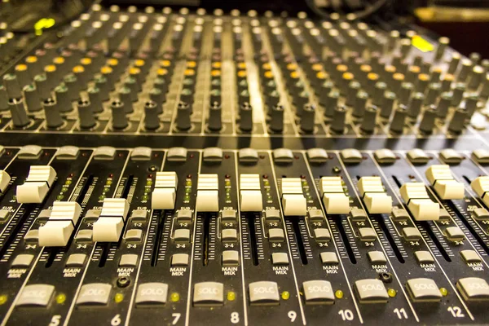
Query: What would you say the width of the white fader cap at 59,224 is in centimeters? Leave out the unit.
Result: 1.0
